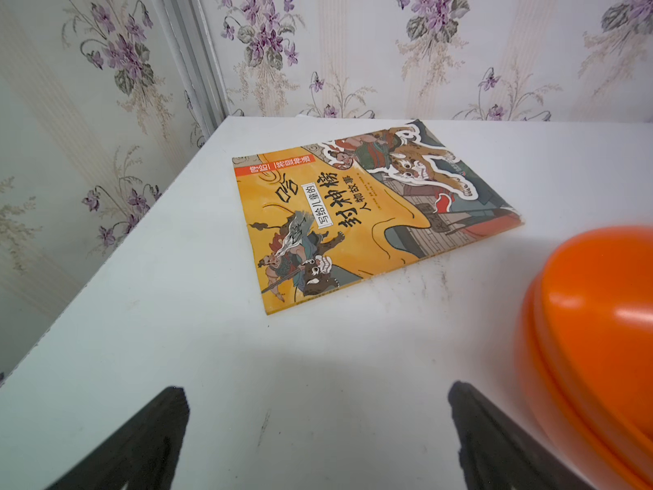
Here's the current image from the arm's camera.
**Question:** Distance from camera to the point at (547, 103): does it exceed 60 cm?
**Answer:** no

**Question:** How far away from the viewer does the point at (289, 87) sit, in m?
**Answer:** approximately 0.422 m

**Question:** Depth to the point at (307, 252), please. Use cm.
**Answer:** approximately 23.1 cm

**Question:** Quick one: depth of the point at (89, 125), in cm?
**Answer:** approximately 27.6 cm

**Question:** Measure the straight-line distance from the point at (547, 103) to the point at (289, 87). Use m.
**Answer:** approximately 0.359 m

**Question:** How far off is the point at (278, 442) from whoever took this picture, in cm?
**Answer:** approximately 15.4 cm

